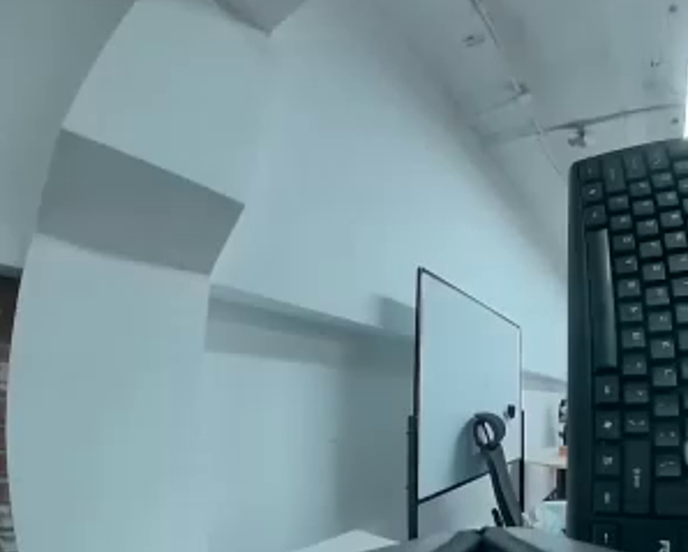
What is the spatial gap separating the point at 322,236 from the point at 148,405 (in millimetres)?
575

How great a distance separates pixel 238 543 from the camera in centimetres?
66.6

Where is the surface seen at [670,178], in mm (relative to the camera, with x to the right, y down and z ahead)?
(258, -101, 212)

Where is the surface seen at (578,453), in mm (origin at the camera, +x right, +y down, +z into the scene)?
(148, 114, 171)

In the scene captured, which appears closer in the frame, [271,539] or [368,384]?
[271,539]

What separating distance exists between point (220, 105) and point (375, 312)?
72.3 centimetres

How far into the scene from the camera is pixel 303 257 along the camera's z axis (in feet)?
3.060

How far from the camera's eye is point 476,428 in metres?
1.007

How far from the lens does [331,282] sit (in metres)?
0.997

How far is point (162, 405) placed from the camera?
2.049 feet

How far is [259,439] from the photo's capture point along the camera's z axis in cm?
76.9

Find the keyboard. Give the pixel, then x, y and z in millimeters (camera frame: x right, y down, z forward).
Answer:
(682, 368), at (205, 48, 143)

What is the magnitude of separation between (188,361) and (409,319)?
807 mm

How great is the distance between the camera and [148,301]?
635 millimetres

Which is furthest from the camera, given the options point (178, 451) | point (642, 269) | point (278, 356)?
point (278, 356)

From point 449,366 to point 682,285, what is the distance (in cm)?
76.5

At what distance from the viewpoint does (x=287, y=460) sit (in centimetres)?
81.3

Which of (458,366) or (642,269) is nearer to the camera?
(642,269)
